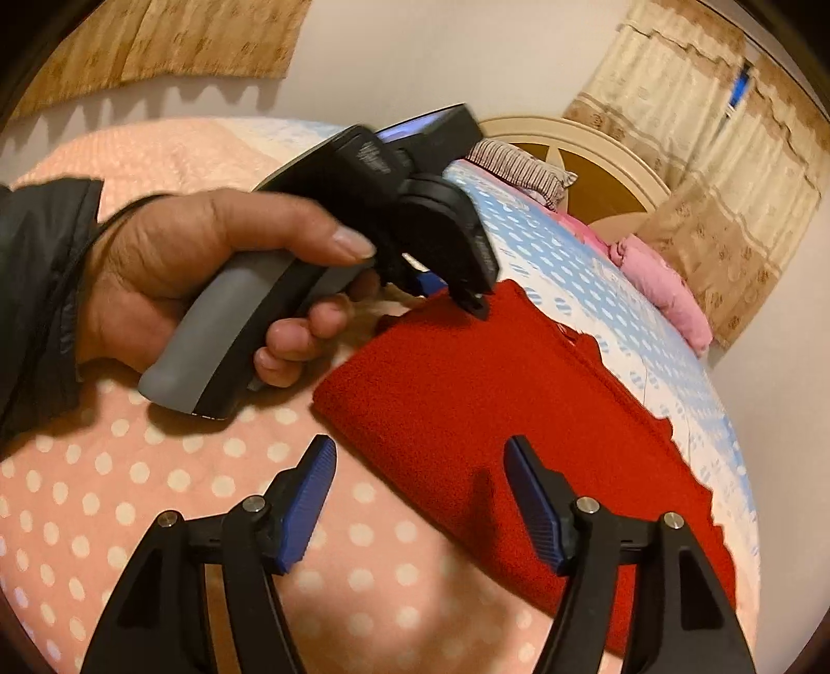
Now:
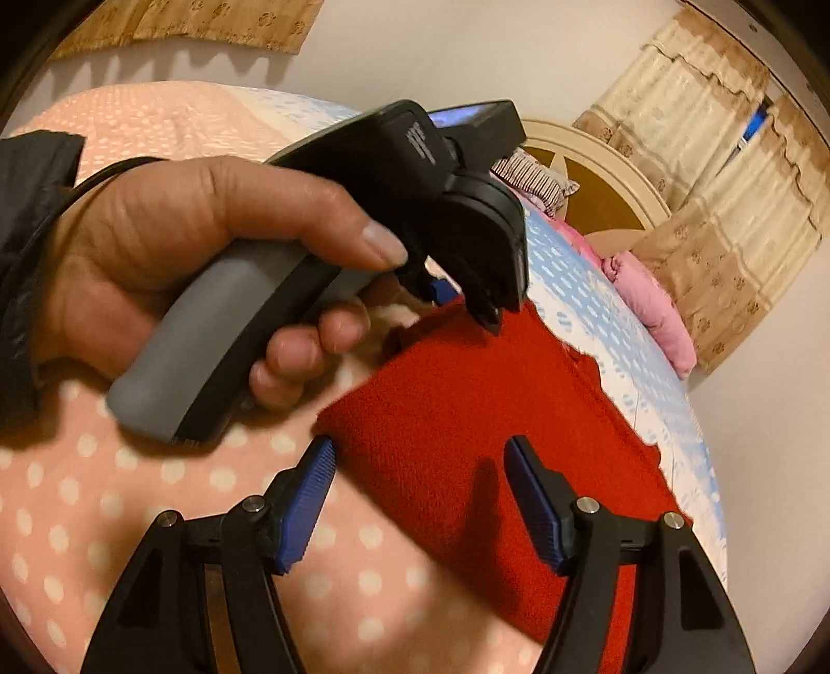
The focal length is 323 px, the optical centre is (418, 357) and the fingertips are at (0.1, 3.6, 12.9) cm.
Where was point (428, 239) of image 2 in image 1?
[398, 238]
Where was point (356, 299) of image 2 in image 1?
[340, 293]
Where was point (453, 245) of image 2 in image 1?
[420, 240]
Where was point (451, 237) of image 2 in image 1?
[415, 233]
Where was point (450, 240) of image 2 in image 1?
[415, 236]
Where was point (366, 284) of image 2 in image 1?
[350, 281]
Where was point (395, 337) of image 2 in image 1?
[383, 326]
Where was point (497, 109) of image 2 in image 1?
[449, 115]
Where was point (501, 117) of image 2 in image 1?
[452, 123]
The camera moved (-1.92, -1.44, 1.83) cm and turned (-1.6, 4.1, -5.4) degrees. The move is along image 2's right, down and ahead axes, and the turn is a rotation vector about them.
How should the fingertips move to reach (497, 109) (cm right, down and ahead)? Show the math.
Match in image 1: (449, 115)
Lens distortion: too large to triangulate
Estimated depth ≈ 12.1 cm
Right of the camera ≈ 3.9 cm
Down from the camera ≈ -12.4 cm
Offset = (right, down, depth) − fingertips = (3.9, -12.4, 12.1) − (0.1, 3.6, 12.9) = (3.8, -16.0, -0.8) cm
Would the fingertips close on that exact spot? no
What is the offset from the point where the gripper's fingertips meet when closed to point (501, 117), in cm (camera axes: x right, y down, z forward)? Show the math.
Match in image 1: (452, 123)
Lens distortion: too large to triangulate
Estimated depth ≈ 12.3 cm
Right of the camera ≈ 4.1 cm
Down from the camera ≈ -11.9 cm
Offset = (right, down, depth) − fingertips = (4.1, -11.9, 12.3) − (0.1, 3.6, 12.9) = (4.0, -15.5, -0.6) cm
Would the fingertips close on that exact spot? no
